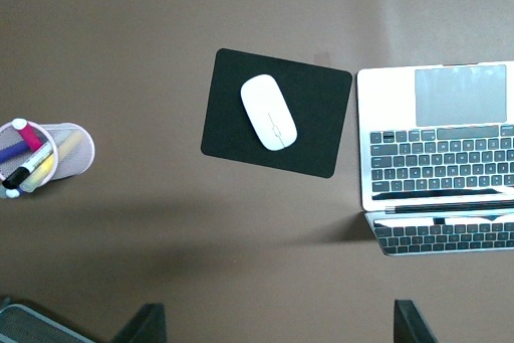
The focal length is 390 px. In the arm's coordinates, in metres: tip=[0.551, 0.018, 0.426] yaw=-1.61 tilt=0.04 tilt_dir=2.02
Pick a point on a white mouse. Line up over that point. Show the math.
White mouse: pixel (264, 103)
Going straight down, the gripper lands at: (311, 173)
Offset right in the picture ~ -0.064 m
Offset up in the picture ~ 0.106 m
Picture right, in the arm's axes = (cos(yaw), sin(yaw)) = (cos(-1.61), sin(-1.61)) = (-0.039, -0.999)
Picture up, in the arm's axes = (-sin(yaw), cos(yaw)) = (0.999, -0.039)
Move = offset right * picture right + offset up * picture up = -0.064 * (-0.039, -0.999) + 0.106 * (0.999, -0.039) = (0.108, 0.060) m
New position = tip + move = (0.551, 0.018) + (0.108, 0.060) = (0.659, 0.078) m
Length of the move = sqrt(0.108**2 + 0.060**2) = 0.124 m
Already lined up (within 0.02 m)? 0.124 >= 0.02, so no
